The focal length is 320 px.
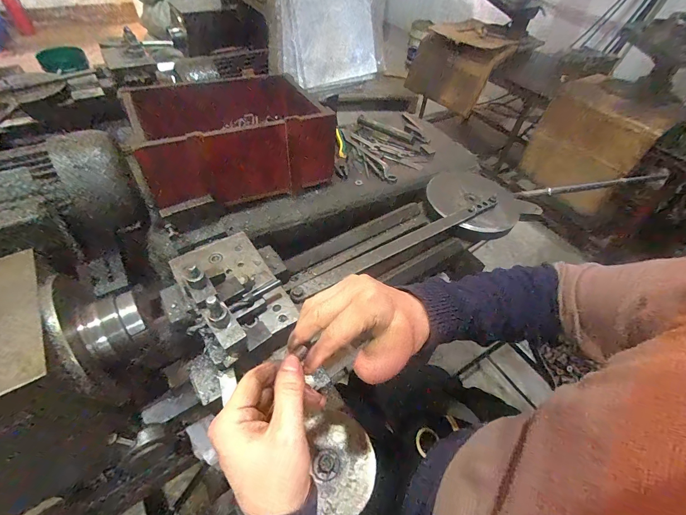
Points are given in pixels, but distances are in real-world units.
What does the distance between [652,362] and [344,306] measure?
0.690ft

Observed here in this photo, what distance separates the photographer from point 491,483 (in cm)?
28.5

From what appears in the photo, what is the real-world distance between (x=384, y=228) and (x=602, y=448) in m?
0.480

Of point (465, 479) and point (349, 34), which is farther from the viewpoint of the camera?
point (349, 34)

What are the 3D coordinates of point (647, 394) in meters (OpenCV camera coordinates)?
(0.186, 0.083, 0.196)

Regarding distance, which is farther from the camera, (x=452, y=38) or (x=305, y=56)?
(x=452, y=38)

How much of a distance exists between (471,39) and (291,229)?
1.917m

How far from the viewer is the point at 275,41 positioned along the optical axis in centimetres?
73.4

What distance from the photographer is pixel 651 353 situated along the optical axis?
0.223m

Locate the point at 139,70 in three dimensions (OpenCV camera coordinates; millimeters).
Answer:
(-610, -560, 966)

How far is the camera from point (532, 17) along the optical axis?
1.974m

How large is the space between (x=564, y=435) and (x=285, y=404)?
0.201 meters

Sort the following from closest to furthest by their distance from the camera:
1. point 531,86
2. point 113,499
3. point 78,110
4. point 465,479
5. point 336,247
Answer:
point 465,479, point 113,499, point 336,247, point 78,110, point 531,86

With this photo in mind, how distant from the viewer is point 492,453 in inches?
12.46

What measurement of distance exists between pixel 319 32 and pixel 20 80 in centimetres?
93.9

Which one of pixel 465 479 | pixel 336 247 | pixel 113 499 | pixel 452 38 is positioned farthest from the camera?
pixel 452 38

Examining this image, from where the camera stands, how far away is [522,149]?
236.6cm

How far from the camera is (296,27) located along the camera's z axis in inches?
29.52

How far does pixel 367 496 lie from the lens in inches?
12.21

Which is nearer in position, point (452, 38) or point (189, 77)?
point (189, 77)

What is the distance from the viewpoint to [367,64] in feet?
2.919

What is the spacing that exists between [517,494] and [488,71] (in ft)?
8.123

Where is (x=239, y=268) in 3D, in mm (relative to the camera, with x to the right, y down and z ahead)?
(-144, 15, 450)
